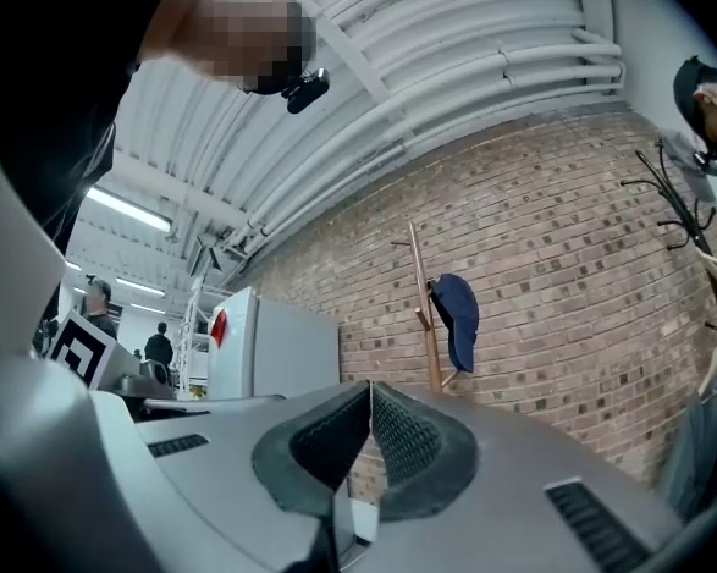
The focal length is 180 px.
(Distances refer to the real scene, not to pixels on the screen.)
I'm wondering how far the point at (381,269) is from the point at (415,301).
29 cm
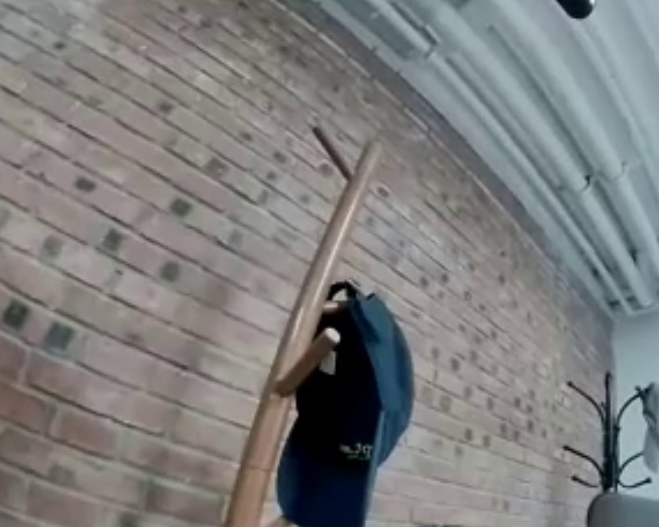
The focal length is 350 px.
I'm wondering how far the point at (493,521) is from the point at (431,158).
121 cm
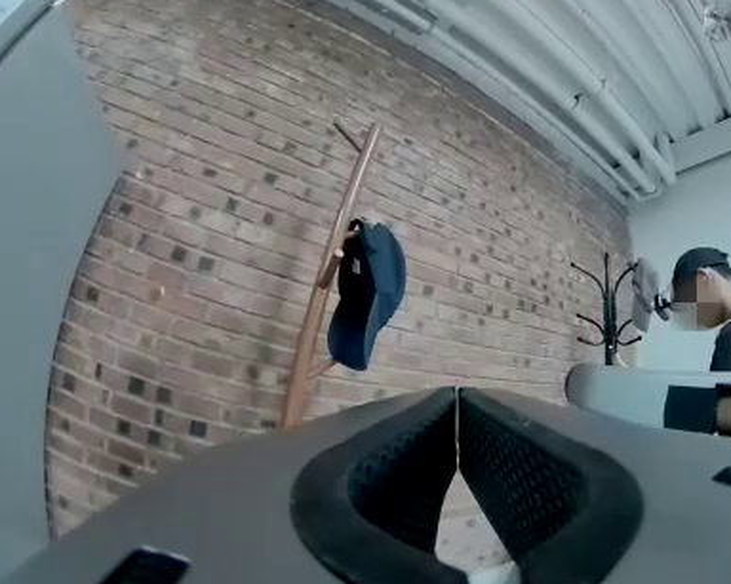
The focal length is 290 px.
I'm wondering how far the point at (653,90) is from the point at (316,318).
230 cm
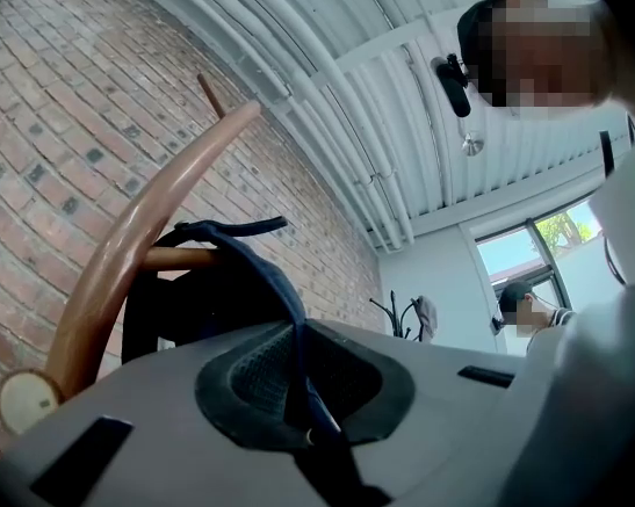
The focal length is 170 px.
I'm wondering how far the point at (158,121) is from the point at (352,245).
142 cm
